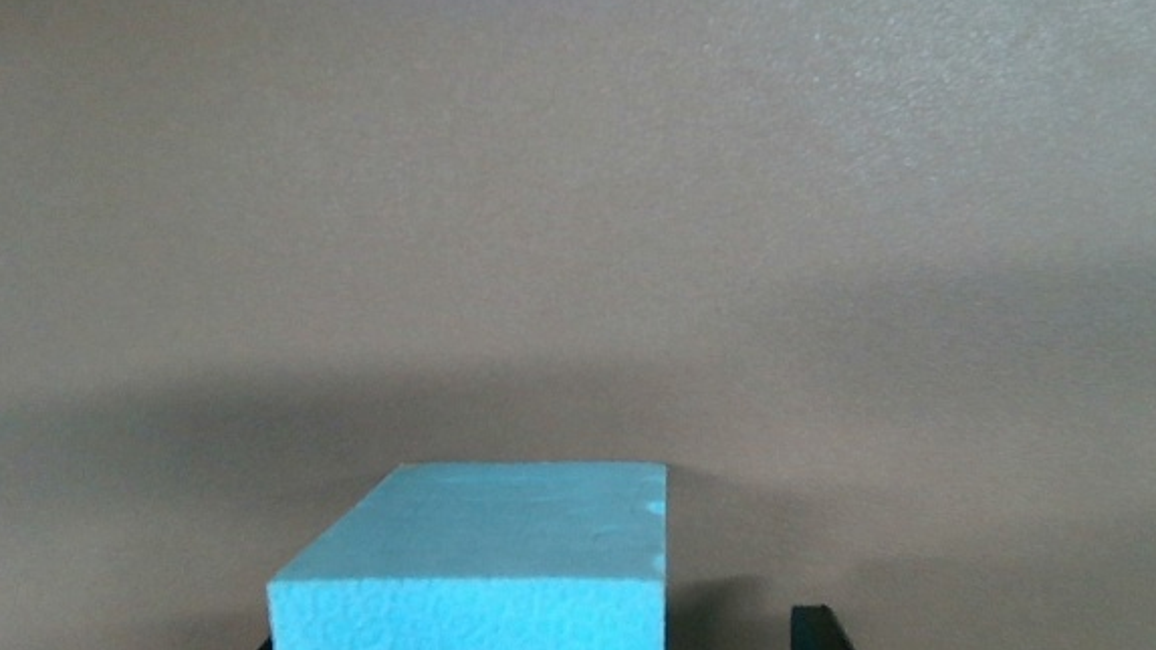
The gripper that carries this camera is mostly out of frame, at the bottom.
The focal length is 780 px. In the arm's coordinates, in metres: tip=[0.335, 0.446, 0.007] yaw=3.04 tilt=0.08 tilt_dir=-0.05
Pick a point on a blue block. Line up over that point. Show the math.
Blue block: at (473, 624)
Where the gripper would land: (564, 618)
Error right in the image: about -0.005 m
Error up in the image: about 0.024 m
Image right, in the arm's axes = (cos(yaw), sin(yaw)) = (cos(3.04), sin(3.04)) = (-0.995, 0.101)
Image up, in the arm's axes = (-sin(yaw), cos(yaw)) = (-0.101, -0.995)
Move = error right * image right + error up * image up = -0.005 * (-0.995, 0.101) + 0.024 * (-0.101, -0.995) = (0.003, -0.024) m
Goal = tip + move = (0.335, 0.446) + (0.003, -0.024) = (0.338, 0.422) m
Length of the move = sqrt(0.003^2 + (-0.024)^2) = 0.024 m
Lined up before the move (within 0.02 m)? 0.024 >= 0.02, so no
